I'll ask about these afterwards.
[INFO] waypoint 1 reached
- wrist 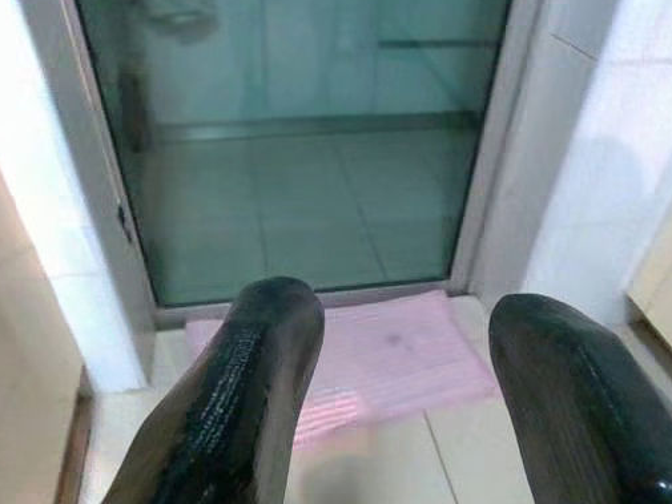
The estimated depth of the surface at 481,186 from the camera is 0.990 m.
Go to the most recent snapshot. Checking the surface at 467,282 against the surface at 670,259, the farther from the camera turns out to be the surface at 467,282.
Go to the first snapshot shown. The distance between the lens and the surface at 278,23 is 0.806 m.
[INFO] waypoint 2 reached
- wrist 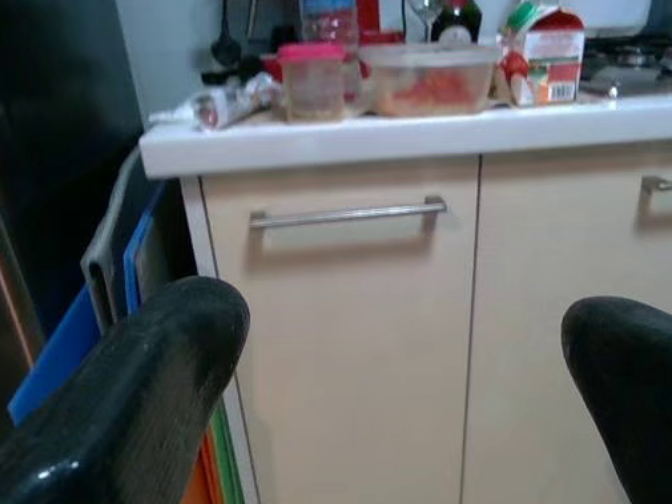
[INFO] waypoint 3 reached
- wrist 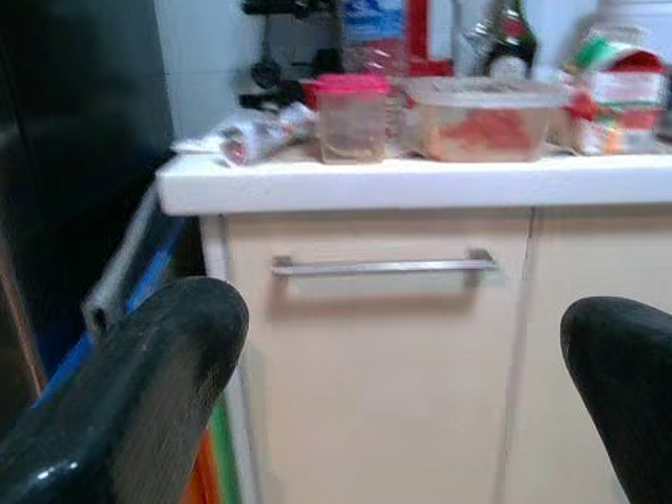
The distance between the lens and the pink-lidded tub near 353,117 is 0.460 m.
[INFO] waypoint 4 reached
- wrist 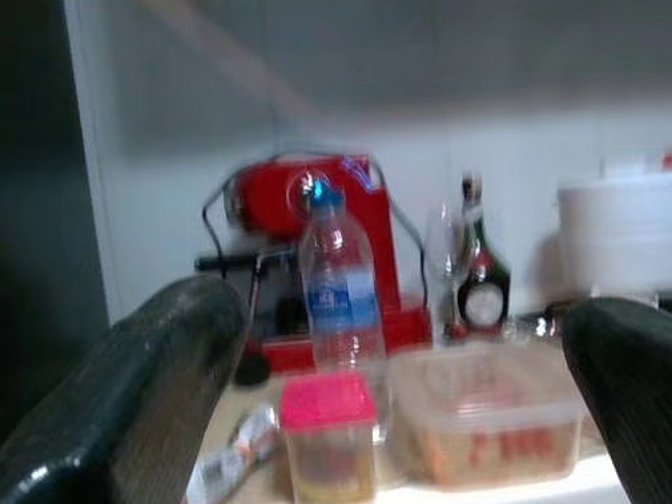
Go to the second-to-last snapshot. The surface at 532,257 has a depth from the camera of 0.508 m.
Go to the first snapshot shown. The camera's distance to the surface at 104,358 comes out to 0.862 m.
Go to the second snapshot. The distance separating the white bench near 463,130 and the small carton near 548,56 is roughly 0.120 m.
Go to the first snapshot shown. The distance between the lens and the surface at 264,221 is 0.975 m.
